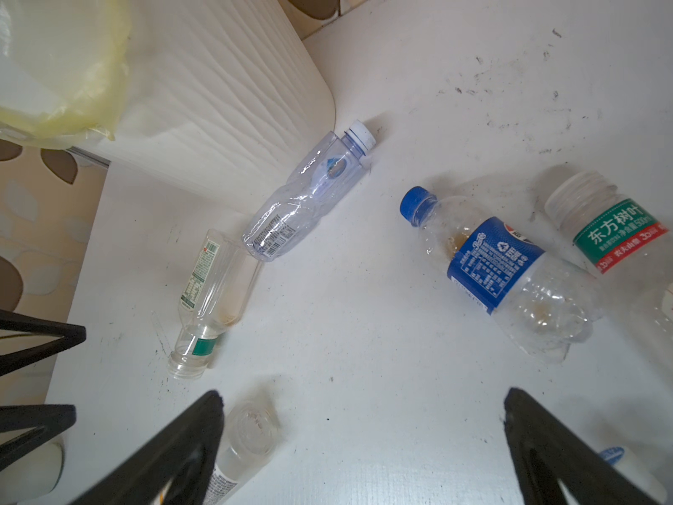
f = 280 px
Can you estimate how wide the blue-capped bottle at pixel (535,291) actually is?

5 centimetres.

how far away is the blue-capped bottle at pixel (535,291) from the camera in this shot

18 centimetres.

